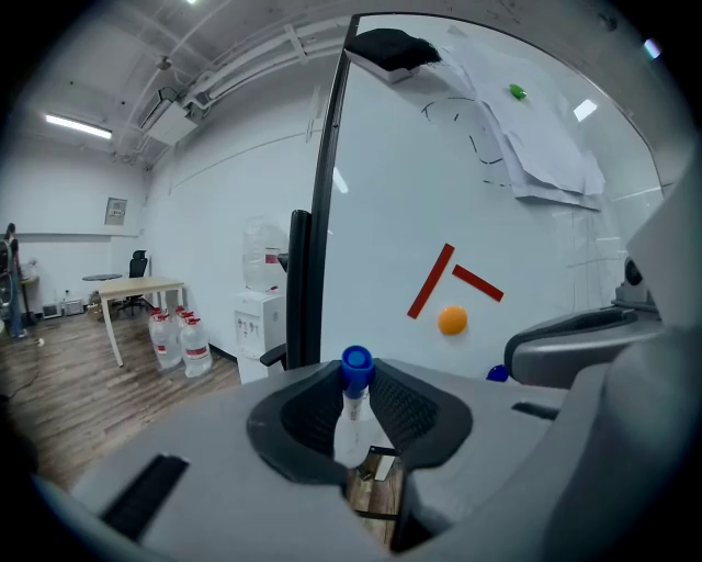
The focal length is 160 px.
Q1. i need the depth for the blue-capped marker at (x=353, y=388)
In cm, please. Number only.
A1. 10

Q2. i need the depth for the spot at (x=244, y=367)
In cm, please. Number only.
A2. 102

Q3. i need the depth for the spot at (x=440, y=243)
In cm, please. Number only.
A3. 15

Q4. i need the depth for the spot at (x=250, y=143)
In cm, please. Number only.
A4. 120

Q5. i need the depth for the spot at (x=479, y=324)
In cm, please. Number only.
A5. 14

